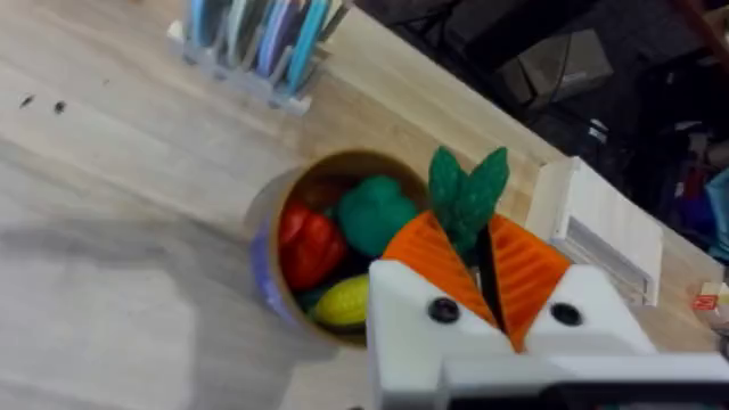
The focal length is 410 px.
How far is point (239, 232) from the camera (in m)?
0.34
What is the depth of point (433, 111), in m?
0.47
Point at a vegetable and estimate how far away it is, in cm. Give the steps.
Pixel: (376, 210)
Opposite edges: (348, 241), (398, 185)
Apparent size = √((398 - 348)² + (241 - 185)²) = 75 px
Real size ≈ 5.5 cm
Distance = focal length × real size / apparent size = 410 × 5.5 / 75 = 30.1 cm
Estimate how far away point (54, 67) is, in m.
0.30
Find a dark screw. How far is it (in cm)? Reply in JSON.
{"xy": [441, 317], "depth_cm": 11.3}
